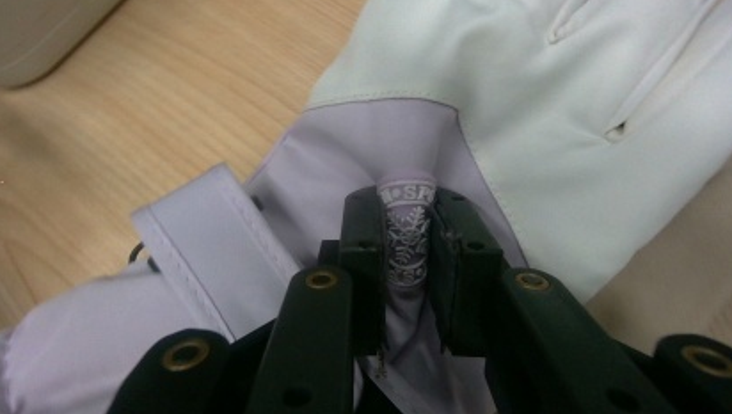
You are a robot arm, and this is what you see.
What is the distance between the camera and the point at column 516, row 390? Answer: approx. 63 mm
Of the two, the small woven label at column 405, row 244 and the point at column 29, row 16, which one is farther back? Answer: the point at column 29, row 16
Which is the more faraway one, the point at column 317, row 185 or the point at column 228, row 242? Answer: the point at column 317, row 185
